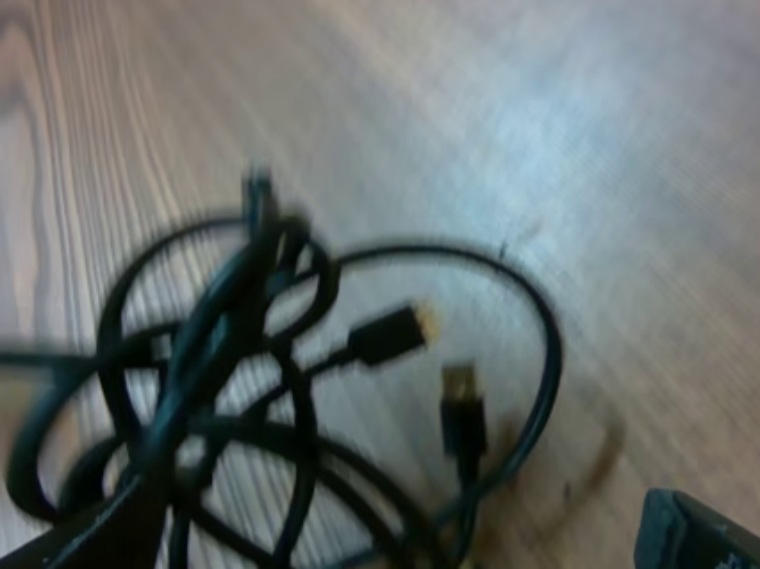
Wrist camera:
The distance from the gripper fingertips to the smaller plug seen at [461, 404] is what (millimeters)? Format: JSON
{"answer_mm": 102}
